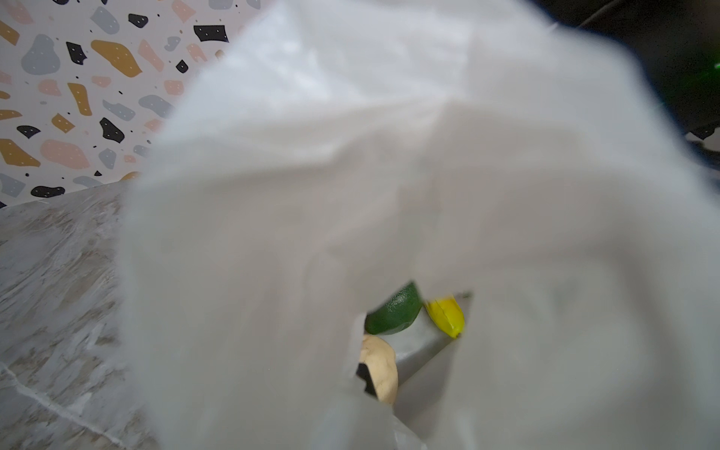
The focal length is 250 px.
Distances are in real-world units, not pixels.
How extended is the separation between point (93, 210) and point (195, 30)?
0.35 meters

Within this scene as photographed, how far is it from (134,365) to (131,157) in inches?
17.52

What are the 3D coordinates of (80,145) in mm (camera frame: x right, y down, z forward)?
(-526, -166, 481)

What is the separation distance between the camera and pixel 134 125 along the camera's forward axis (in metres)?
0.50

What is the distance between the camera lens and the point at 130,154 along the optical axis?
52.2 cm

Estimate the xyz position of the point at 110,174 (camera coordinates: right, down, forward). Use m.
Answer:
(-0.515, -0.123, 0.529)

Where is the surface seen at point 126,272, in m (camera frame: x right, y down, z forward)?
(-0.325, 0.046, 0.357)

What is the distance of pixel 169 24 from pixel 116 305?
441mm

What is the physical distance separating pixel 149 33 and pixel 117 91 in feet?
0.38

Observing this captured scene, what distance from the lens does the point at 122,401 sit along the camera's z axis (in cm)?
25.1

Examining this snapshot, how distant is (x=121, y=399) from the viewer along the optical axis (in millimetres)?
251

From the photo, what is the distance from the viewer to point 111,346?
0.29m

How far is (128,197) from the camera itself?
1.563 ft

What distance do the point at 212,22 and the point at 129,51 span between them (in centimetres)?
14.7

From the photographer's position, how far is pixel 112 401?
0.25m

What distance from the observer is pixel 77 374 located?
10.62 inches

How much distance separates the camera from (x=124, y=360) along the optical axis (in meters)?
0.28
